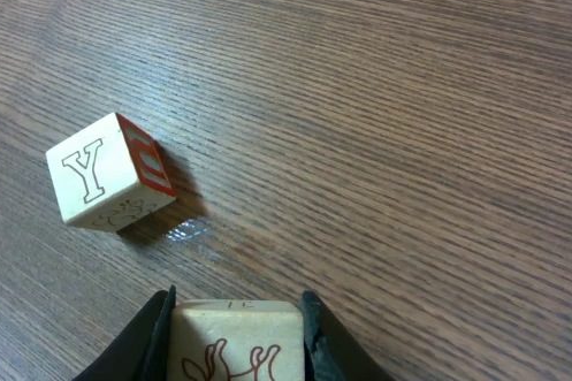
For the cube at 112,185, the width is 0.04 metres.
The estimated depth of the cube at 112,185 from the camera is 0.12 metres.
